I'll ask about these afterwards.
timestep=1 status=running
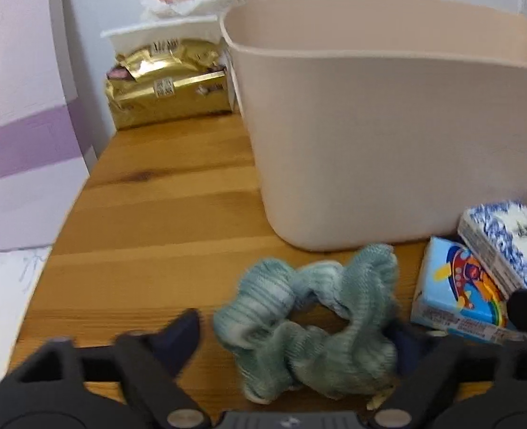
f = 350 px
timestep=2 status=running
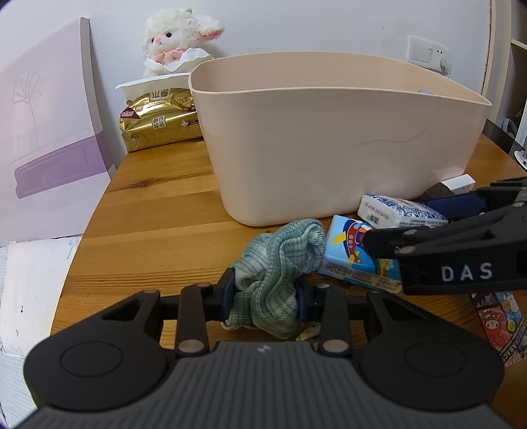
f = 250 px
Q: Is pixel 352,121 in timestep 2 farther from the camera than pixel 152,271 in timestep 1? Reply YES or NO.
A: NO.
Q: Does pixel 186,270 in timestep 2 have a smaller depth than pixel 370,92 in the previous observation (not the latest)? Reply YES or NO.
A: NO.
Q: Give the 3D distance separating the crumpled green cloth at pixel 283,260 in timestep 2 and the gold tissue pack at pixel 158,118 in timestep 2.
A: ~0.310 metres.
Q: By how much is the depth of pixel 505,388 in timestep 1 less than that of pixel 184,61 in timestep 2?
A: 0.285 metres.
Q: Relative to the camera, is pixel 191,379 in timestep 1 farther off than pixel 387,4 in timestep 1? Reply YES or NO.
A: NO.
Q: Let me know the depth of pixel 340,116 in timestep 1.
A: ~0.138 metres.
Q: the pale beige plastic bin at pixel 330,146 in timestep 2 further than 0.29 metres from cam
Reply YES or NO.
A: NO.
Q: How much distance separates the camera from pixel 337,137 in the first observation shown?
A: ~0.146 metres.
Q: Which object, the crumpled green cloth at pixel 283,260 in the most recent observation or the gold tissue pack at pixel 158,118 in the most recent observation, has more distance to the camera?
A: The gold tissue pack.
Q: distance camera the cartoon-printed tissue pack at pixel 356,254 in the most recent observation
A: ~0.157 metres.
